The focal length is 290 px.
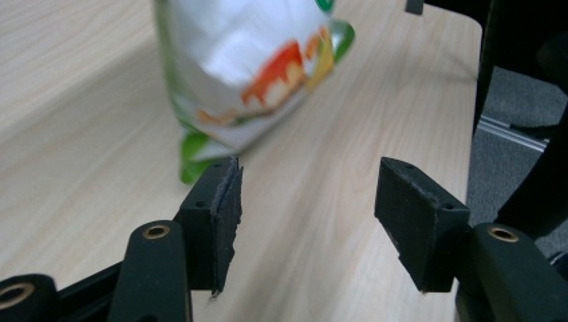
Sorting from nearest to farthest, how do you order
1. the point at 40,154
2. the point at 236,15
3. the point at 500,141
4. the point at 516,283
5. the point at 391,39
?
the point at 516,283 → the point at 236,15 → the point at 40,154 → the point at 391,39 → the point at 500,141

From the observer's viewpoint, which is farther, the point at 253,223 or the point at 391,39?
the point at 391,39

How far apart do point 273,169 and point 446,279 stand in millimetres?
134

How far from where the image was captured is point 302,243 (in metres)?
0.17

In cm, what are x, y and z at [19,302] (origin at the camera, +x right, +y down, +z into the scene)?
(-4.5, 2.4, 5.0)

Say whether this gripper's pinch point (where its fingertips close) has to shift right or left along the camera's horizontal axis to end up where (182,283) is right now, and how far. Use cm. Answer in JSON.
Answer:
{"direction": "left", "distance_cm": 2.8}

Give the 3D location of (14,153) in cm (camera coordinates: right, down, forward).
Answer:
(-17.4, -0.5, 18.6)

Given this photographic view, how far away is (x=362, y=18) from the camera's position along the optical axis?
0.33m

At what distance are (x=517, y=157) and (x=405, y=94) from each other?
1103 mm

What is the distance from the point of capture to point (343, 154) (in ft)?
0.69

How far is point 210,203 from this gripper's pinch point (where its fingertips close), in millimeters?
50

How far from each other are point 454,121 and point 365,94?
77 mm

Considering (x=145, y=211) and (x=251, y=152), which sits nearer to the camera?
(x=145, y=211)

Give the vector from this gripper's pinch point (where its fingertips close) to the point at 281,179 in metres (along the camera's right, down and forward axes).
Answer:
(-0.011, 0.004, 0.080)

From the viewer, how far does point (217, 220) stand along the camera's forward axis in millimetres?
71

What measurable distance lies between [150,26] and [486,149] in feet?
3.90

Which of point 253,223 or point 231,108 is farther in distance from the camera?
point 253,223

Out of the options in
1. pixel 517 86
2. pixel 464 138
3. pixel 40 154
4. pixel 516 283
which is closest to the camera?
pixel 516 283

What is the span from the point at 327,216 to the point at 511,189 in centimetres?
109.0

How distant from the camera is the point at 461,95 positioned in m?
0.26

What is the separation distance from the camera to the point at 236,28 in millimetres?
138

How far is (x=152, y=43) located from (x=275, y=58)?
0.566 feet

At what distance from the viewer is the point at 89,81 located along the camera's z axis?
0.23 m

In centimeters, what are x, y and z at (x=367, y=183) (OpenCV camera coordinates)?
(5.7, 1.5, 19.7)

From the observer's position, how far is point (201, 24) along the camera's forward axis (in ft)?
0.43

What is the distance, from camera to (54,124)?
0.666ft

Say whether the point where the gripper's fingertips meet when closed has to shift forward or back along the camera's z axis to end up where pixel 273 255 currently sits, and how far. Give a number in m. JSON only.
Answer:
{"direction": "forward", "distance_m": 0.050}
